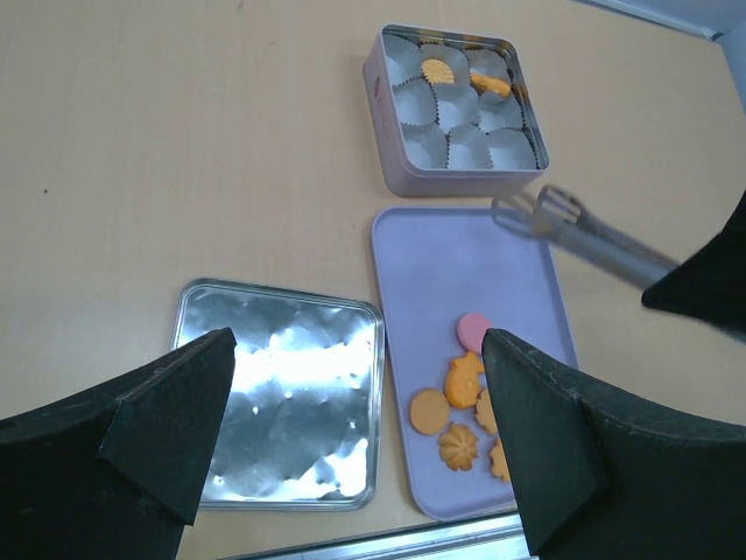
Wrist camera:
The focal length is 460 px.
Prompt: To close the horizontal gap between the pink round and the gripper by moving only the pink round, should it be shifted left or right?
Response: left

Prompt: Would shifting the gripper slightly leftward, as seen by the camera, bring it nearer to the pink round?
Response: no

